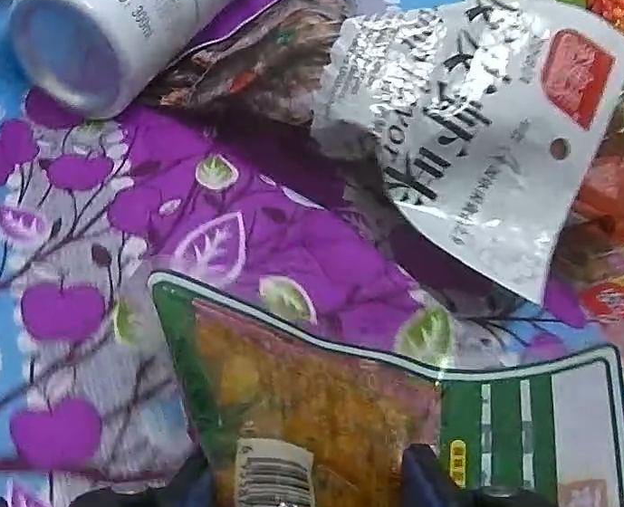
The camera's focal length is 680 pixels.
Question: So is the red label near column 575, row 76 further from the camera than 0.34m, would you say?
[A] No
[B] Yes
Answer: [A] No

